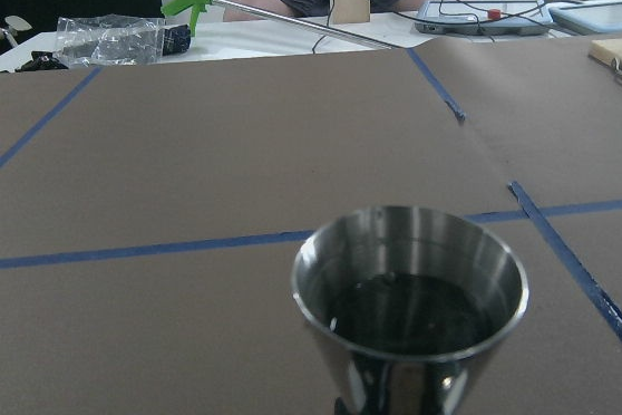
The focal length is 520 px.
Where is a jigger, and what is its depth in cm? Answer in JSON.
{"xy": [409, 295], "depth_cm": 18.0}
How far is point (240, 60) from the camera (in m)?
0.667
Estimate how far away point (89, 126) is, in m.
0.496
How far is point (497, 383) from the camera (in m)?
0.229
